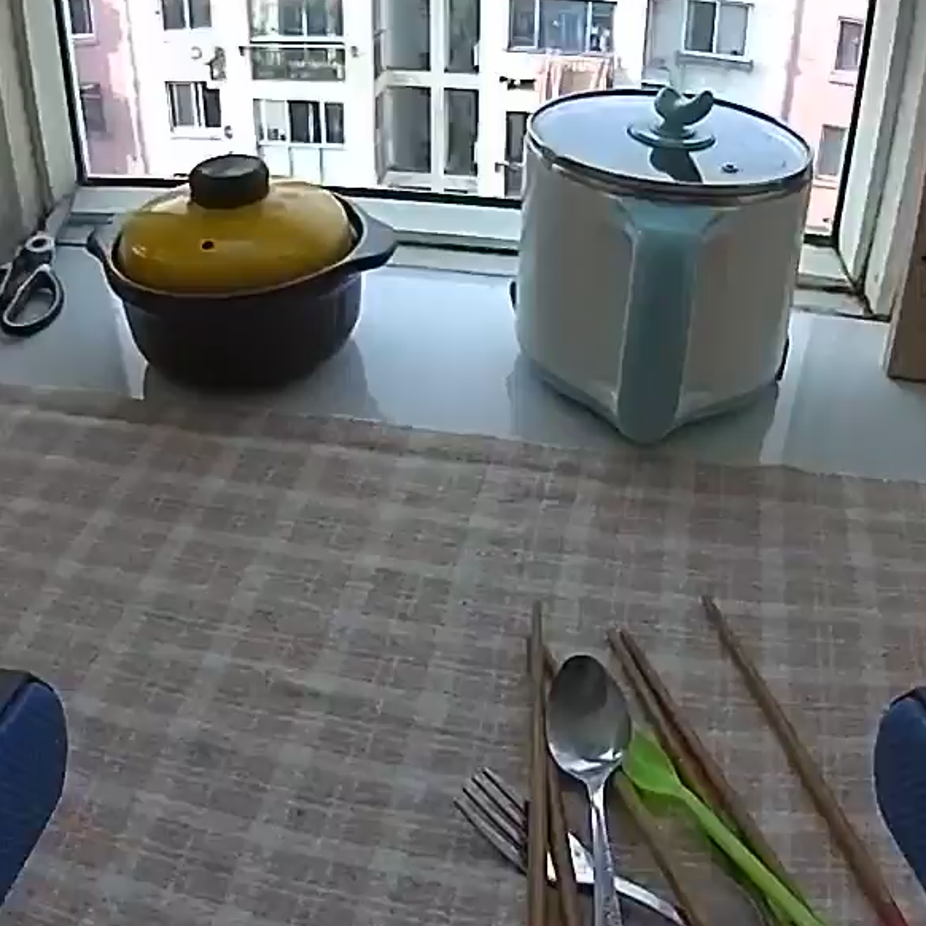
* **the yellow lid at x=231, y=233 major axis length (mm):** 144
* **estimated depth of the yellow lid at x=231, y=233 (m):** 0.551
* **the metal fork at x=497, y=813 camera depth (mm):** 352
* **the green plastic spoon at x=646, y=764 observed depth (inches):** 14.4
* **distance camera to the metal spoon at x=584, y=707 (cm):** 37.6
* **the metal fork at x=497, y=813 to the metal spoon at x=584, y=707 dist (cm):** 5.6
